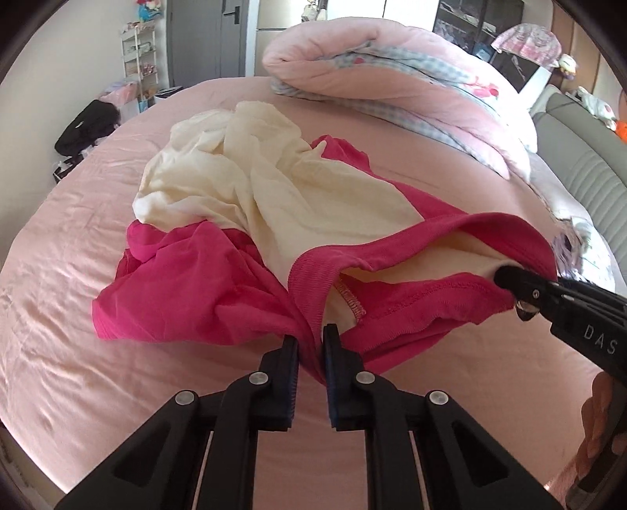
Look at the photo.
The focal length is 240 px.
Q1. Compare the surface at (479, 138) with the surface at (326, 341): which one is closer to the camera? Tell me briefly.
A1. It looks like the surface at (326, 341) is nearer.

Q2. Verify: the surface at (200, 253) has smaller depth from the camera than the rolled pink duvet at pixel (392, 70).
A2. Yes

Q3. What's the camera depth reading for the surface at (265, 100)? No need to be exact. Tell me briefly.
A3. Somewhere near 57 centimeters.

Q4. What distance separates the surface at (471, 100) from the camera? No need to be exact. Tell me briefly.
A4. Estimated at 42 centimeters.

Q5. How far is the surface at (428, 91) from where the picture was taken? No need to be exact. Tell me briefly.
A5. I'd estimate 43 centimeters.

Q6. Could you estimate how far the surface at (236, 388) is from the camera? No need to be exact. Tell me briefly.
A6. 7 centimeters.

